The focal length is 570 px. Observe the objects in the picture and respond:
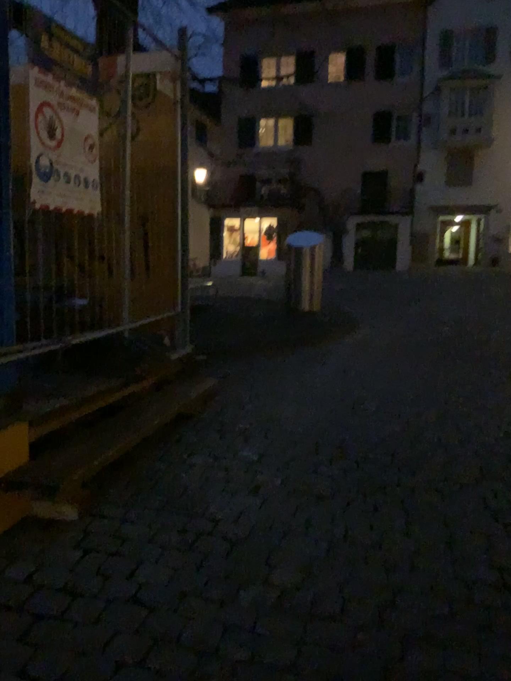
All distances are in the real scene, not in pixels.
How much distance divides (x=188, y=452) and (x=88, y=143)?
176 cm

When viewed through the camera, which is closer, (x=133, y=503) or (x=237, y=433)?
(x=133, y=503)

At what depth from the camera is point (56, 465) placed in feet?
7.99

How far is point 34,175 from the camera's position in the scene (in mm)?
2557

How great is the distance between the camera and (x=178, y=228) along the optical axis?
436cm

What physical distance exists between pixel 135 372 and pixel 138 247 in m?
0.82

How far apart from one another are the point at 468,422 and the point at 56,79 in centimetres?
329

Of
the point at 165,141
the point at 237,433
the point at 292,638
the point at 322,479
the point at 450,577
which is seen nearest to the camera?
the point at 292,638

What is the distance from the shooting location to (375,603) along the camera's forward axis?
2029mm

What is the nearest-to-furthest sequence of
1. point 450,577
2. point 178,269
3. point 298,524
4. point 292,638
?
point 292,638 < point 450,577 < point 298,524 < point 178,269

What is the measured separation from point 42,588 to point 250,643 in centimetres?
77

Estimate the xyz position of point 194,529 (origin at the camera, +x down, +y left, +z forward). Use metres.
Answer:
(0.85, 0.26, 2.45)

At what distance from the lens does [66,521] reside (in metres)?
2.45

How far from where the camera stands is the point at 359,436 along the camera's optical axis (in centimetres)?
363

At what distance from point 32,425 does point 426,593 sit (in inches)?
71.4

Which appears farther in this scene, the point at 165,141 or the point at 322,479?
the point at 165,141

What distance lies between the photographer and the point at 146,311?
3.85 m

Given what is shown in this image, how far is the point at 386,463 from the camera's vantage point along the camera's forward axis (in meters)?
3.25

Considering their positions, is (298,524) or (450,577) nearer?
(450,577)

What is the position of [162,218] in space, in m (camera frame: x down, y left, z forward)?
(-0.83, 0.67, 4.11)

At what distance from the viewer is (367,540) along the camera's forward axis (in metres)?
2.44

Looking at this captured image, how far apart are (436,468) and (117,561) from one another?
1.86 meters

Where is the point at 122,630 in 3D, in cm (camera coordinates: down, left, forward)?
(96, 43, 184)
